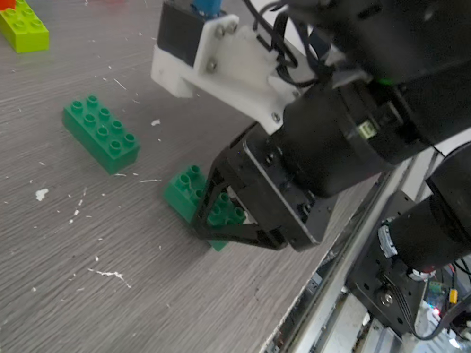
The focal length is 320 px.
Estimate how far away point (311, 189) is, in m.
0.179
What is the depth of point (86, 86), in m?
0.319
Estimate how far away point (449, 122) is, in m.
0.133
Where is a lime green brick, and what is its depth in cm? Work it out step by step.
Location: (26, 33)
Edges: (6, 39), (36, 16)
Size in the image = sqrt((36 - 6)**2 + (39 - 16)**2) = 38 px
Actual size ~ 3.6 cm
Depth = focal length * actual size / size in the image = 320 * 3.6 / 38 = 30.3 cm
